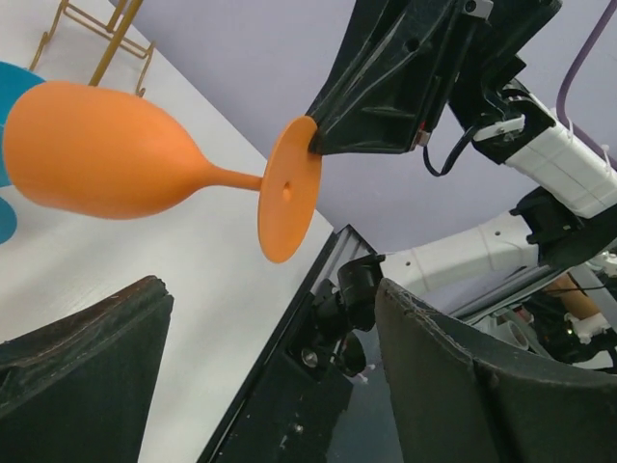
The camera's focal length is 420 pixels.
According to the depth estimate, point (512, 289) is 83.2 cm from the camera.
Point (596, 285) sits 77.3 cm from the camera.
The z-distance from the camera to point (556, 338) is 139.1 cm.
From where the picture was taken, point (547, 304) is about 143.0 cm away.
